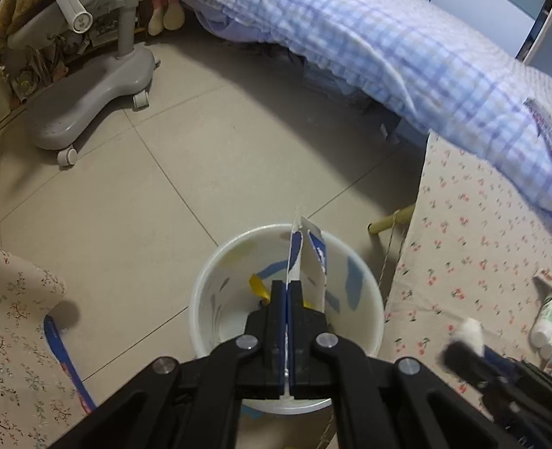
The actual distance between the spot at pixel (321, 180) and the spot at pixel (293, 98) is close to 37.9 centimeters.
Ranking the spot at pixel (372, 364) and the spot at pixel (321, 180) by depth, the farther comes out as the spot at pixel (321, 180).
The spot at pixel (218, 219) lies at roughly 61.5 centimeters from the camera.
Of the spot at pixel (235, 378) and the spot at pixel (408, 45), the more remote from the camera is the spot at pixel (408, 45).
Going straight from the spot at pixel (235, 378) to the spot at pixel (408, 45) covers 63.7 centimeters.
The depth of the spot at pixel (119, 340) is 45.0 centimeters.
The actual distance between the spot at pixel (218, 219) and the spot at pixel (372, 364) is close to 57.0 centimeters.
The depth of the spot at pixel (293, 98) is 87.7 centimeters.
